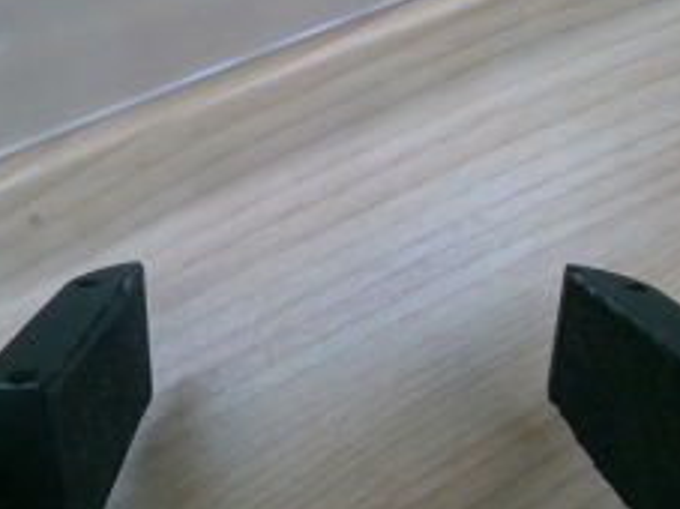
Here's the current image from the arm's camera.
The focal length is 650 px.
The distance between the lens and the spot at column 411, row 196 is 0.13 m.
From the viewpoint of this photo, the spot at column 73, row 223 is 0.13 m away.
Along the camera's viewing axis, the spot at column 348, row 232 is 0.13 m out.
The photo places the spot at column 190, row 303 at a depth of 0.12 m.
